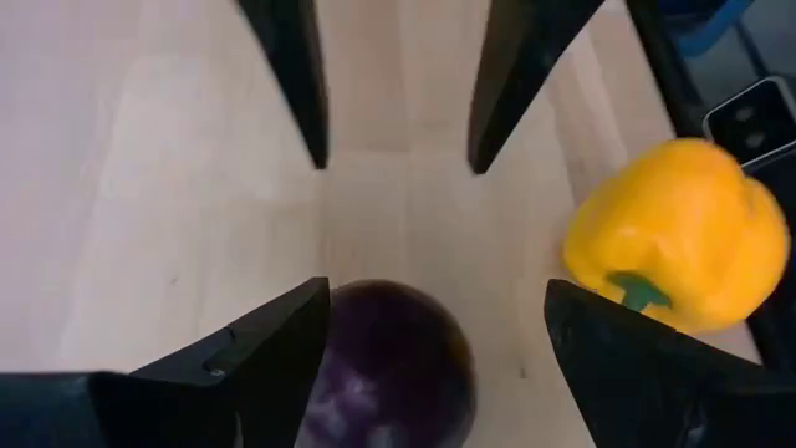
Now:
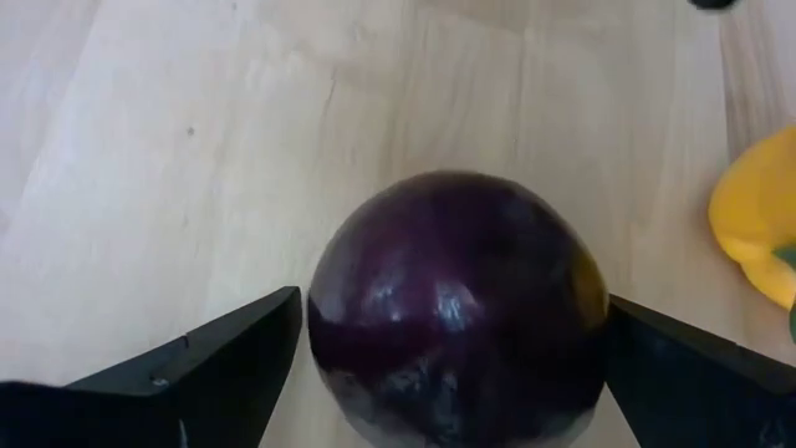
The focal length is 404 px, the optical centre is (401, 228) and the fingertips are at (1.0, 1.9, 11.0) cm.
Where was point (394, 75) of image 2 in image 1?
[317, 203]
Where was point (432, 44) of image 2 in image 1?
[341, 175]
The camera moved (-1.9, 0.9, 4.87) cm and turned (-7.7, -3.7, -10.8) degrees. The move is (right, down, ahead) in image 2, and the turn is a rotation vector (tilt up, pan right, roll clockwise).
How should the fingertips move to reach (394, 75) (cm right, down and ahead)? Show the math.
In image 1: (317, 203)
Lens distortion: small
Without the rotation = (317, 203) rotated by (7.7, 3.7, 10.8) degrees = (354, 135)
Shift in y = 135 - 75 = 60 px
Pixels from centre = 135 - 228 = -93 px
Depth = (focal length · move down - pixels from centre · move ahead) / shift = (404 · 0.9 - (-93) · 4.87) / 60 = (363.6 - (-452.91)) / 60 = 816.51 / 60 = 13.6 cm
Right of the camera = (x - centre x) · depth / focal length = (394 - 401) · 13.6 / 404 = -0.2 cm
Down from the camera = (y - centre y) · depth / focal length = (75 - 228) · 13.6 / 404 = -5.2 cm
Offset = (right, down, depth) - fingertips = (-0.2, -5.2, 13.6) - (1.0, 1.9, 11.0) = (-1.2, -7.1, 2.6) cm
Is that point where the fingertips would close? no
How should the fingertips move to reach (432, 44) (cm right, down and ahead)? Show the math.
In image 1: (341, 175)
Lens distortion: small
Without the rotation = (341, 175) rotated by (7.7, 3.7, 10.8) degrees = (382, 111)
Shift in y = 111 - 44 = 67 px
Pixels from centre = 111 - 228 = -117 px
Depth = (focal length · move down - pixels from centre · move ahead) / shift = (404 · 0.9 - (-117) · 4.87) / 67 = (363.6 - (-569.79)) / 67 = 933.39 / 67 = 13.9 cm
Right of the camera = (x - centre x) · depth / focal length = (432 - 401) · 13.9 / 404 = 1.1 cm
Down from the camera = (y - centre y) · depth / focal length = (44 - 228) · 13.9 / 404 = -6.3 cm
Offset = (right, down, depth) - fingertips = (1.1, -6.3, 13.9) - (1.0, 1.9, 11.0) = (0.1, -8.2, 2.9) cm
Is that point where the fingertips would close? no
